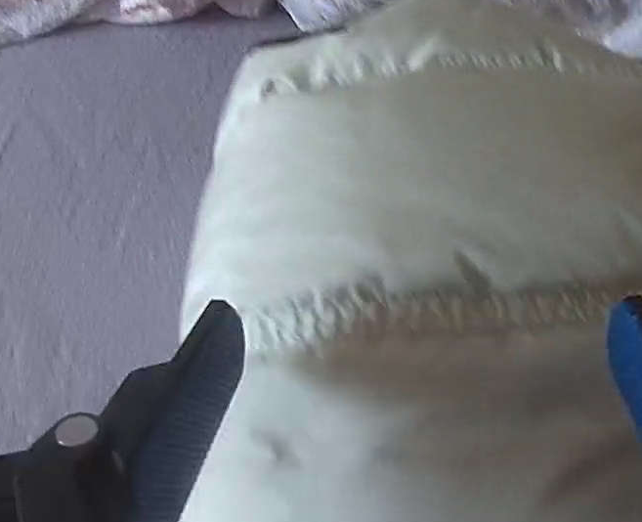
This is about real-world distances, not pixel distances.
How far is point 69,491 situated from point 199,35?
1.044 feet

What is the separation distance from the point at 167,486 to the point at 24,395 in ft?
0.640

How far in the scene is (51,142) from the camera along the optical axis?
11.92 inches

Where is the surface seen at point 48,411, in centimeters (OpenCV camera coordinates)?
(-12.1, 6.9, 24.1)

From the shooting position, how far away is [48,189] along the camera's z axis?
290 mm

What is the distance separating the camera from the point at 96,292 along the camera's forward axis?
26.7 cm

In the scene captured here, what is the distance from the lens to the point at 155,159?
0.981ft

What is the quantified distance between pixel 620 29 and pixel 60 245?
357 mm

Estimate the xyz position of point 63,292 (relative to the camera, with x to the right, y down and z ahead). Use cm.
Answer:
(-12.2, 1.9, 26.6)

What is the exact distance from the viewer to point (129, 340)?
0.258 meters

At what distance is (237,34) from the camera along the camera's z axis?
342mm

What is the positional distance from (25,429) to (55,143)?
152 mm

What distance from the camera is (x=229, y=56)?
333 millimetres

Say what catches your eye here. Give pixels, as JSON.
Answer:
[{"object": "puffy jacket", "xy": [463, 205]}]

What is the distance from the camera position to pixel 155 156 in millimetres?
300
